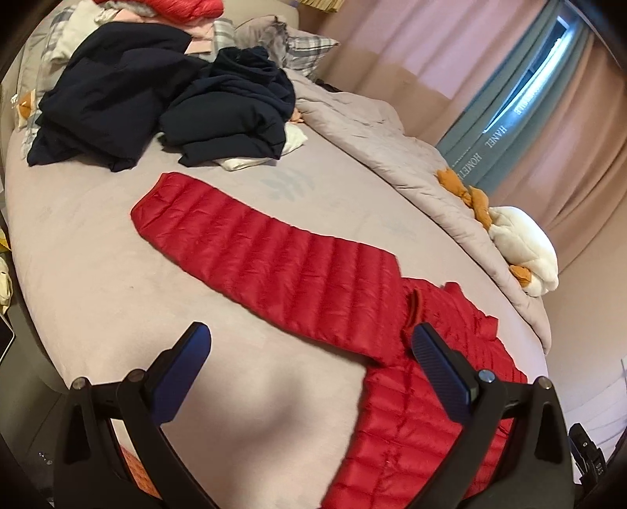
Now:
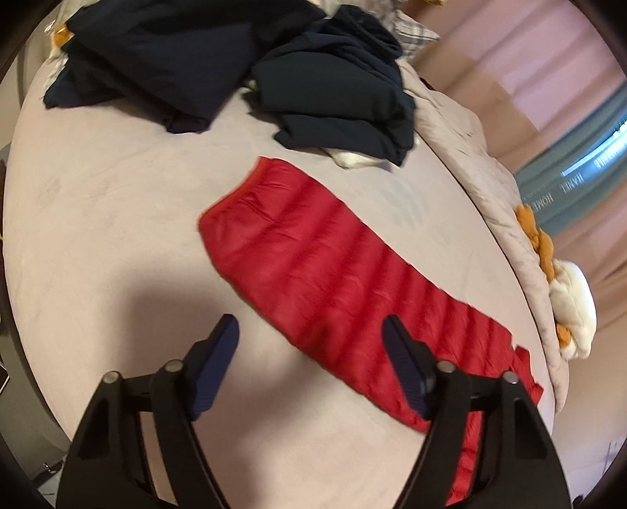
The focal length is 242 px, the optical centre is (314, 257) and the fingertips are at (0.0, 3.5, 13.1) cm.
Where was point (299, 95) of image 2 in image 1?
[190, 129]
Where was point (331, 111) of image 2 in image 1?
[212, 133]
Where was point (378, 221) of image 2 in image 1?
[253, 198]
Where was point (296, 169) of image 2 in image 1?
[184, 175]
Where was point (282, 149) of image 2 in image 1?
[183, 168]
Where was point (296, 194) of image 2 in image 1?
[182, 187]
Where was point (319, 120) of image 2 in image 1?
[207, 142]
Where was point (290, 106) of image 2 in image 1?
[184, 138]
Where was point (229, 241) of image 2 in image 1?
[145, 218]
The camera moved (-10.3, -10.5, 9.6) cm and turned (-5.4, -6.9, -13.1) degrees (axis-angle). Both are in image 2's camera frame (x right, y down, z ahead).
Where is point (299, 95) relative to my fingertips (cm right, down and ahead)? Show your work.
Same point in image 1: (190, 129)
Lens distortion: too large to triangulate
Depth: about 24.9 cm
Right of the camera: about -1.8 cm
Down from the camera: about -20.0 cm
From the fingertips = (right, down, depth) - fingertips = (-1.8, -20.0, 24.9) - (0.0, 3.5, 13.1) = (-1.8, -23.5, 11.8) cm
Between the fingers? no
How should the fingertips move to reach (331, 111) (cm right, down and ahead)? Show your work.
Same point in image 1: (212, 133)
Lens distortion: too large to triangulate
Depth: about 26.4 cm
Right of the camera: about 2.2 cm
Down from the camera: about -18.5 cm
From the fingertips = (right, down, depth) - fingertips = (2.2, -18.5, 26.4) - (0.0, 3.5, 13.1) = (2.2, -22.0, 13.3) cm
Between the fingers? no
